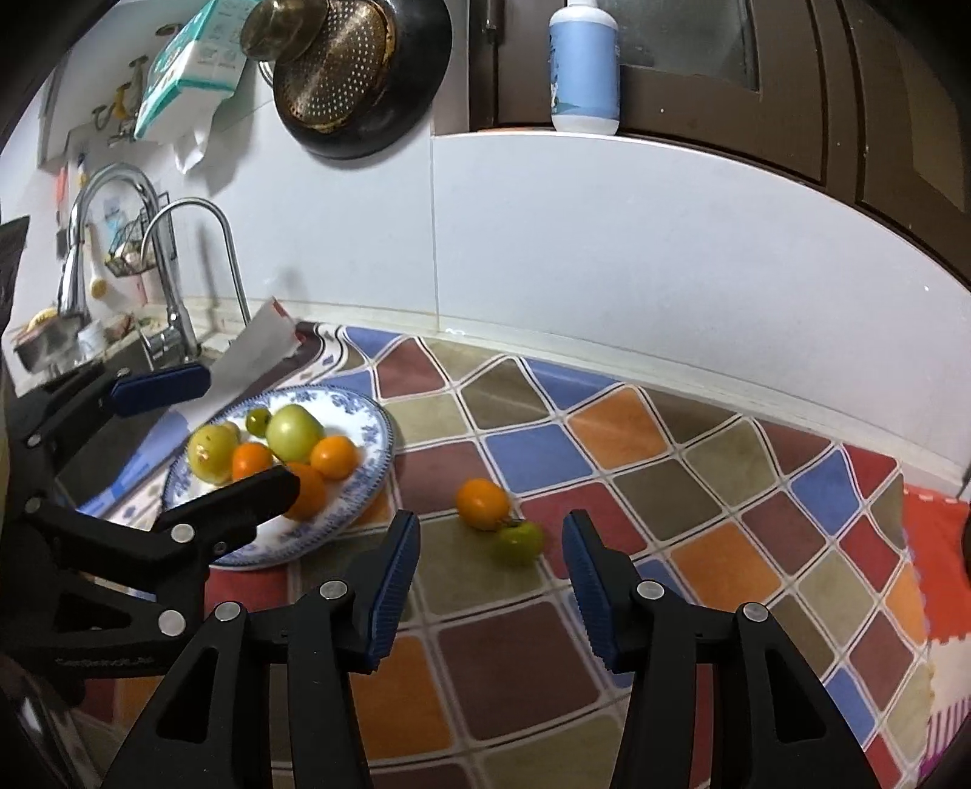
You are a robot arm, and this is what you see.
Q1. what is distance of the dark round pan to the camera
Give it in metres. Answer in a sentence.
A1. It's about 0.24 m away.

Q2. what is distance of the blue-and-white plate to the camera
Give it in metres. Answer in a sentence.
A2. It's about 0.33 m away.

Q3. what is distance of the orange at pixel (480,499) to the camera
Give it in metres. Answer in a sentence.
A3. It's about 0.23 m away.

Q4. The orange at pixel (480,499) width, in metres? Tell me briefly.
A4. The orange at pixel (480,499): about 0.03 m.

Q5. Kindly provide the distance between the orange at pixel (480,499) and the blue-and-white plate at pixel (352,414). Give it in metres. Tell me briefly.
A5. Straight line: 0.16 m.

